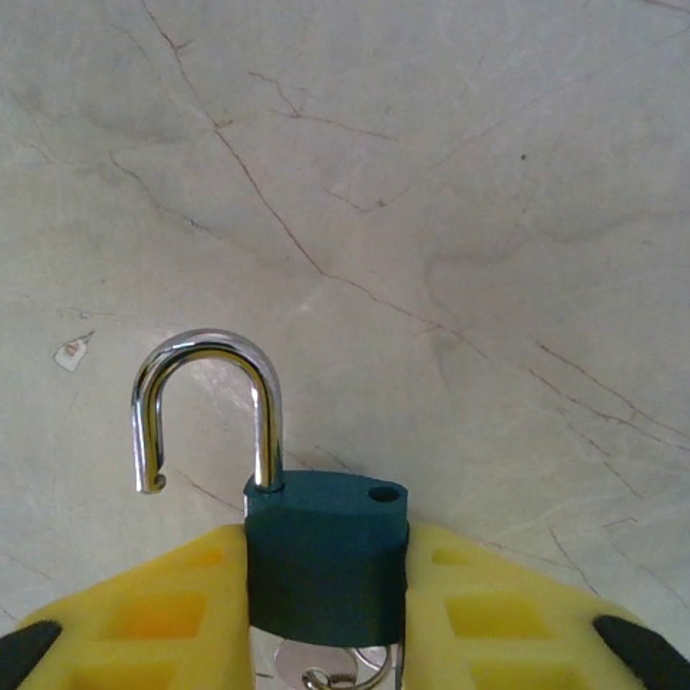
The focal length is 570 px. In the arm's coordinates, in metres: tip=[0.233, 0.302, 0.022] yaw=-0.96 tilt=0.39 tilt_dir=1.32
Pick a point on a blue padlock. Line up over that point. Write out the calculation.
Blue padlock: at (322, 525)
Going straight down, the gripper lands at: (324, 559)
Error right in the image ≈ 0.003 m
Error up in the image ≈ 0.011 m
Image right, in the arm's axes = (cos(yaw), sin(yaw)) = (cos(-0.96), sin(-0.96)) = (0.574, -0.819)
Image up, in the arm's axes = (-sin(yaw), cos(yaw)) = (0.819, 0.574)
Move = error right · image right + error up · image up = 0.003 · (0.574, -0.819) + 0.011 · (0.819, 0.574) = (0.011, 0.004) m
Target = tip + move = (0.233, 0.302) + (0.011, 0.004) = (0.244, 0.306) m
Length of the move = √(0.011² + 0.004²) = 0.012 m
Lined up to begin with (within 0.02 m)? 0.012 < 0.02, so yes
